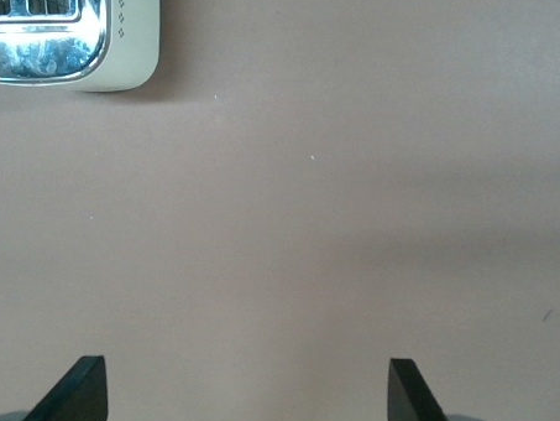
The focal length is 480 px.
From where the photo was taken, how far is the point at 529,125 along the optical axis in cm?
57.8

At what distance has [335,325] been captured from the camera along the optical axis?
639mm

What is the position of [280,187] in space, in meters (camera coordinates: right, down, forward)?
(0.000, -0.029, 0.605)

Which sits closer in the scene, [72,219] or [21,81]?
[21,81]

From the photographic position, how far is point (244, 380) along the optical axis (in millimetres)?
660

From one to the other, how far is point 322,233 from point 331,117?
5.77 inches

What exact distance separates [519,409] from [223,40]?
62.3 cm

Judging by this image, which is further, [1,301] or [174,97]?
[1,301]

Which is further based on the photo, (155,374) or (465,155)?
(155,374)

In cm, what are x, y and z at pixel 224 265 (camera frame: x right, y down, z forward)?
(-7.3, 7.2, 62.9)

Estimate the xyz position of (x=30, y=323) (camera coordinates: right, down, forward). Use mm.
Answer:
(-344, 156, 656)

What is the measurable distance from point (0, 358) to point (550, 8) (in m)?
0.843

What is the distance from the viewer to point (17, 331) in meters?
0.659

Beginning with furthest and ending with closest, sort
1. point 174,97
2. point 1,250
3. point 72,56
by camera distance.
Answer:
point 1,250
point 174,97
point 72,56

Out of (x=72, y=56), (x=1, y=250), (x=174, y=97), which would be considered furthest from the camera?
(x=1, y=250)

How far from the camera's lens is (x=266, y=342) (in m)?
0.647

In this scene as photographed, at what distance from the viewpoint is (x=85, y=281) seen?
64.0cm

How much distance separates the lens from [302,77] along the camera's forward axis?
0.577 m

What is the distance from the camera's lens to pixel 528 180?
59.1 cm

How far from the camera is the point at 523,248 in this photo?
0.609 m

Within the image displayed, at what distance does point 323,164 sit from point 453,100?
173mm

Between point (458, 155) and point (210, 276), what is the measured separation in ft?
1.146

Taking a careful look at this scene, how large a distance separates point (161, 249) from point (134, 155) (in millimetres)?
126
